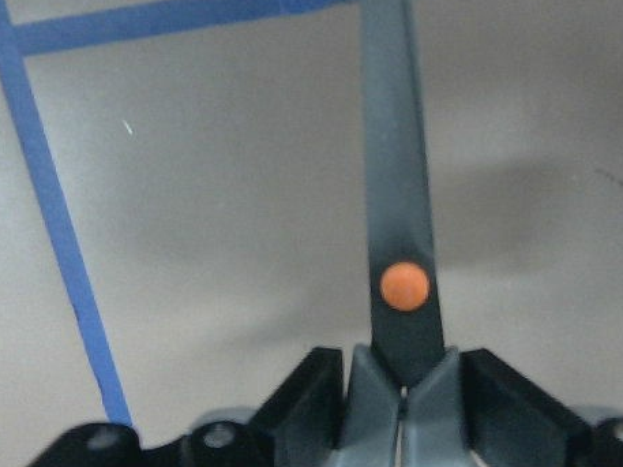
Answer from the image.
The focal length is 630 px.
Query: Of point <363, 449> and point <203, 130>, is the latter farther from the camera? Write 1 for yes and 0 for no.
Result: 1
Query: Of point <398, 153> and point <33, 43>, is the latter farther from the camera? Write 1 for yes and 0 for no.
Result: 1
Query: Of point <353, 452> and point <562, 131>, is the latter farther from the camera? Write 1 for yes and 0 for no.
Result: 1
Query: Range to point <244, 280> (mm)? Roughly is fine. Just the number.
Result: 223
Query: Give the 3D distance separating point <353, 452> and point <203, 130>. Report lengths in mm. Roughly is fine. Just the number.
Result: 120
